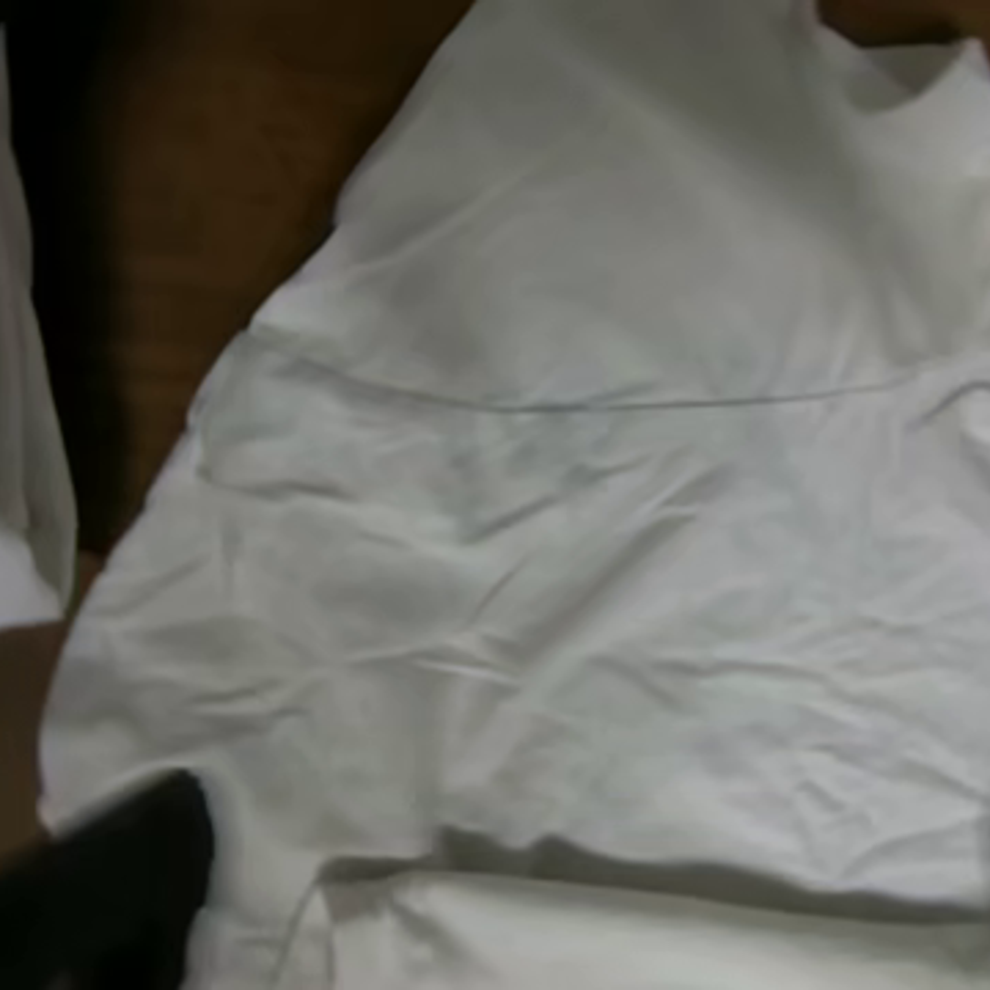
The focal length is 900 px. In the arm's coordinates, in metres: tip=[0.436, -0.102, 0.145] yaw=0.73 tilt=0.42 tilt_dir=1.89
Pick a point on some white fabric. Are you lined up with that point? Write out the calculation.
White fabric: at (738, 504)
Spot straight below the gripper: (512, 579)
Error right in the picture ~ 0.064 m
Error up in the picture ~ 0.021 m
Picture right, in the arm's axes = (cos(yaw), sin(yaw)) = (cos(0.73), sin(0.73)) = (0.745, 0.667)
Picture up, in the arm's axes = (-sin(yaw), cos(yaw)) = (-0.667, 0.745)
Move = error right * picture right + error up * picture up = 0.064 * (0.745, 0.667) + 0.021 * (-0.667, 0.745) = (0.034, 0.058) m
New position = tip + move = (0.436, -0.102) + (0.034, 0.058) = (0.470, -0.044) m
Length of the move = sqrt(0.034**2 + 0.058**2) = 0.067 m
Lined up (within 0.02 m)? 0.067 >= 0.02, so no
